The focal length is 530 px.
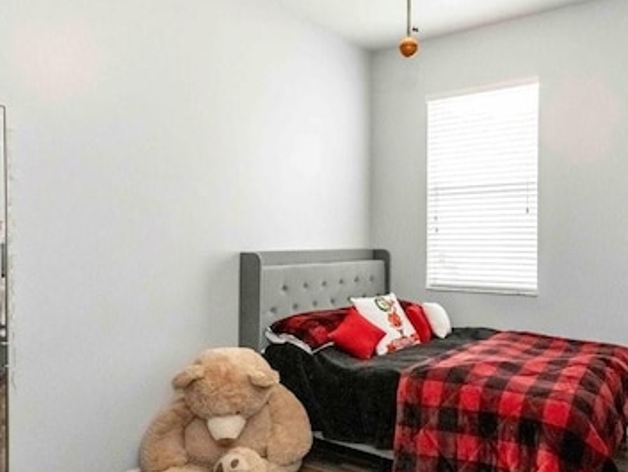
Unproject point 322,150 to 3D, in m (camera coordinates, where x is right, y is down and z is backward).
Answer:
(0.09, -0.66, -4.15)

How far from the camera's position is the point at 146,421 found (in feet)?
9.83

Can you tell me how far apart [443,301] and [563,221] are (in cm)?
113

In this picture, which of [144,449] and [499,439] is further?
[144,449]

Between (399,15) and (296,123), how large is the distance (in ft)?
3.54

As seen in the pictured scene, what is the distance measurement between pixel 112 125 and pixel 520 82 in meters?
2.68

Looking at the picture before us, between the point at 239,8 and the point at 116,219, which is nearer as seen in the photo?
the point at 116,219

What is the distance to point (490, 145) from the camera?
3.88 m

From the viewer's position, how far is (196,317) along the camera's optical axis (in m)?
3.24

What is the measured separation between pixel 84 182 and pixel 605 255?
310 centimetres

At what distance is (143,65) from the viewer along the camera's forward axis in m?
2.96

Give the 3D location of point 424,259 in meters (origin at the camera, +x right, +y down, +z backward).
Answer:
(0.92, 0.19, -4.25)

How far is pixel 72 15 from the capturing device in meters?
2.70

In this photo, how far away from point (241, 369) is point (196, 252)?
0.77 meters

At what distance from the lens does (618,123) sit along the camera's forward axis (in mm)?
3246

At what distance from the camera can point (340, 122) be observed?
430cm

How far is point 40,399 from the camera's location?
261 centimetres

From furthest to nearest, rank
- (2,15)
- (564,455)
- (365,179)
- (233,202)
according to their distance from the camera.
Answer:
(365,179) > (233,202) > (2,15) > (564,455)

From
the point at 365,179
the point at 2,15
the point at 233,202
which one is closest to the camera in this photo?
the point at 2,15

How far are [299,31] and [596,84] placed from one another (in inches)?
83.7

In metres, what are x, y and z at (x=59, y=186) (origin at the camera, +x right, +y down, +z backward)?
(-1.15, -0.23, -2.66)

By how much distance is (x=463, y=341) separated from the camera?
11.1 feet
